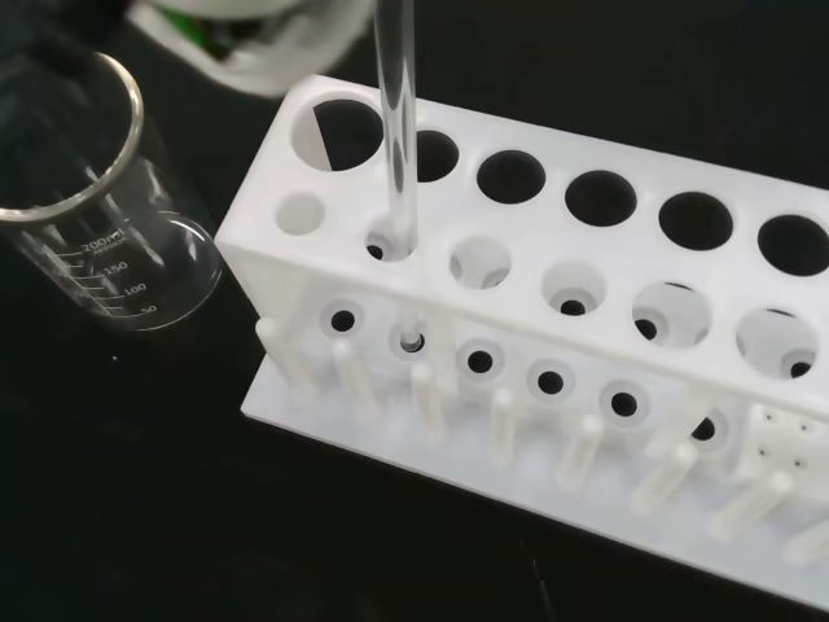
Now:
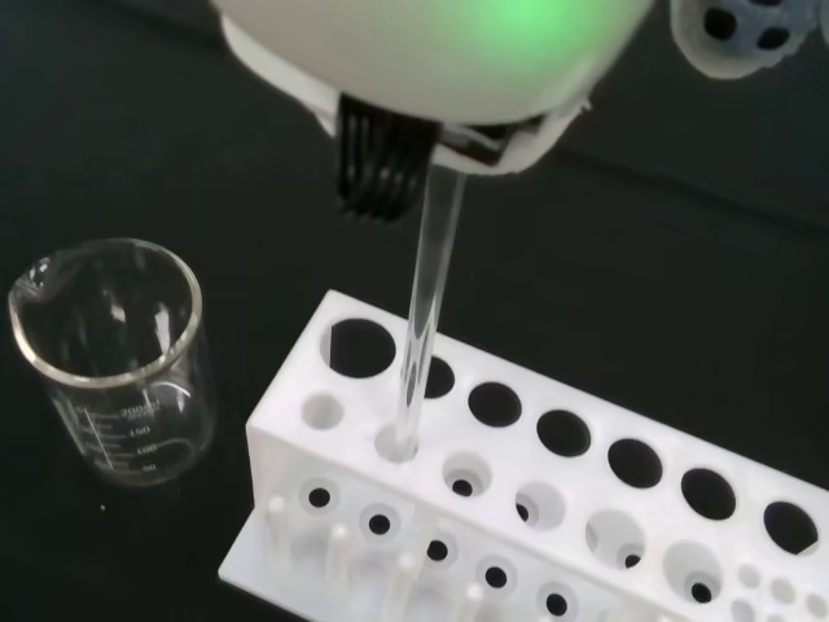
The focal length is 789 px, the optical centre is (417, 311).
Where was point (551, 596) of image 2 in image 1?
[617, 396]
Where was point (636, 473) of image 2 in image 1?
[698, 234]
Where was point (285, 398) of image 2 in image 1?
[256, 205]
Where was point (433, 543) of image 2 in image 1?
[474, 354]
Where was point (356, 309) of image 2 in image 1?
[334, 89]
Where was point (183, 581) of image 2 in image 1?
[206, 423]
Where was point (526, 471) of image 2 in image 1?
[554, 250]
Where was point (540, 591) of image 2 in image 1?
[603, 391]
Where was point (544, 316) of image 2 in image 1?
[589, 78]
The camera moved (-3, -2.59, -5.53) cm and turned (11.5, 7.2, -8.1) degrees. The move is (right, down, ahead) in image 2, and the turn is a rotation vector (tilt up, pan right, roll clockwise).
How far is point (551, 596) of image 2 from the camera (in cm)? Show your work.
Match in image 1: (617, 396)
Lens distortion: small
With the camera's turn undone = (617, 396) rotated by (-11.5, -7.2, 8.1) degrees = (495, 579)
Parallax in x = 495 - 551 = -56 px
Pixels from centre = 495 - 417 = 78 px
Depth = (focal length × move right - pixels from centre × move ahead) / parallax = (789 × (-3) - 78 × (-5.53)) / (-56) = (-2367 - (-431.34)) / (-56) = -1935.66 / (-56) = 34.6 cm
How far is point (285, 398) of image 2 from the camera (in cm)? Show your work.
Match in image 1: (256, 205)
Lens distortion: small
With the camera's turn undone = (256, 205) rotated by (-11.5, -7.2, 8.1) degrees = (157, 334)
Parallax in x = 157 - 285 = -128 px
Pixels from centre = 157 - 417 = -260 px
Depth = (focal length × move right - pixels from centre × move ahead) / parallax = (789 × (-3) - (-260) × (-5.53)) / (-128) = (-2367 - 1437.8) / (-128) = -3804.8 / (-128) = 29.7 cm
